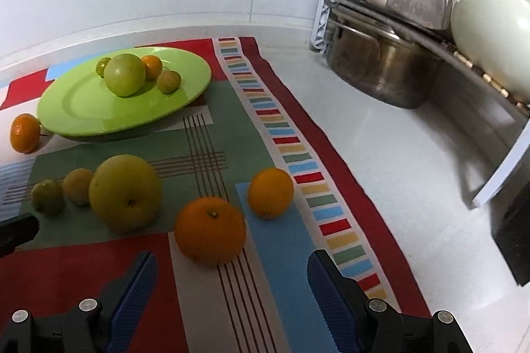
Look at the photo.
Q: Scanning the image from left to right, is the smaller orange near (271, 186) passed before the big yellow-green fruit near (125, 186)?
A: no
Q: For a person standing opposite the camera and facing it, which side of the smaller orange near (271, 186) is the big yellow-green fruit near (125, 186) on from their point of view, left or right?
A: right
